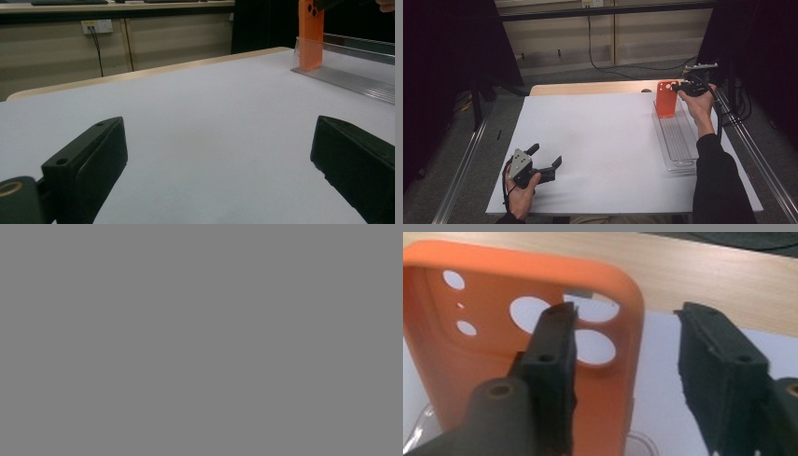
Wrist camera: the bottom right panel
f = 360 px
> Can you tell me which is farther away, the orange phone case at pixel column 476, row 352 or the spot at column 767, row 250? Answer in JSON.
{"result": "spot at column 767, row 250"}
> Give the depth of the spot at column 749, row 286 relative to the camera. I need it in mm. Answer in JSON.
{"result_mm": 306}
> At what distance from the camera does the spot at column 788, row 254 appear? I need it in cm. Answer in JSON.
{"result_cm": 123.5}
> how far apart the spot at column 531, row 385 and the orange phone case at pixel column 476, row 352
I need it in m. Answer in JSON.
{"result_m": 0.053}
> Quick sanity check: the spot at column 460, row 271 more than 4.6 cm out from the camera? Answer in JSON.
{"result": true}
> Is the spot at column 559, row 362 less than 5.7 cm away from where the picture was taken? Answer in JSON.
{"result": false}
